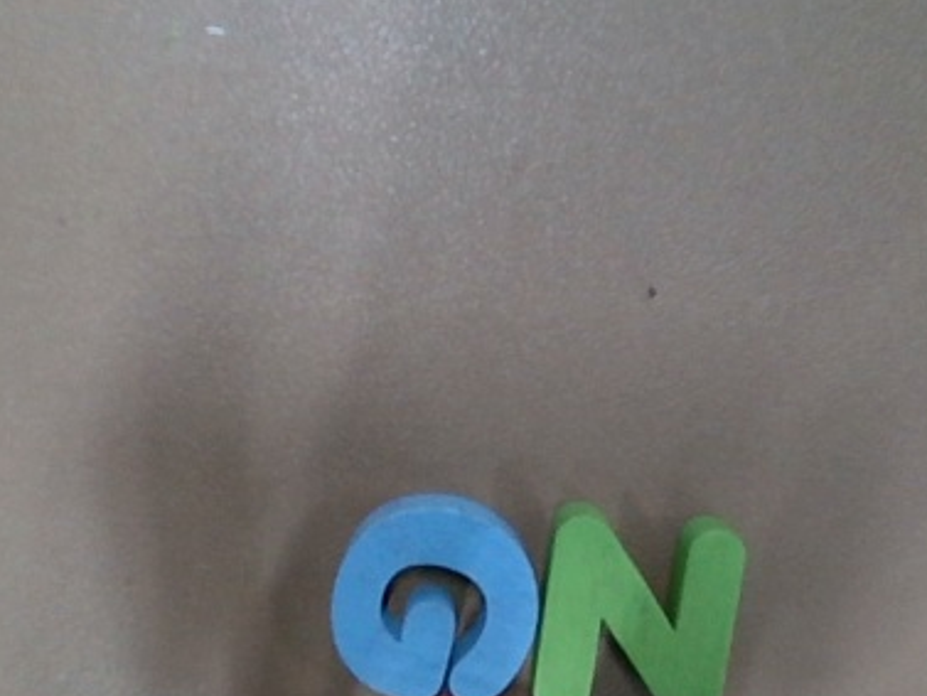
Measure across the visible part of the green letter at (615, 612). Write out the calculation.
True size ≈ 2.9 cm
Edges: (545, 604), (733, 627)
Apparent size = √((733 - 545)² + (627 - 604)²) = 189 px
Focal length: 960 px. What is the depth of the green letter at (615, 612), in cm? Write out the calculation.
Distance from the camera = focal length × true size / apparent size = 960 × 2.9 / 189 = 14.7 cm
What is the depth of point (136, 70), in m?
0.136
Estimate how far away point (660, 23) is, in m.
0.138
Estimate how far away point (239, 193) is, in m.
0.139
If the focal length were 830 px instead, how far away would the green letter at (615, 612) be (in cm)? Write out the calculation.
Distance from the camera = focal length × true size / apparent size = 830 × 2.9 / 189 = 12.7 cm
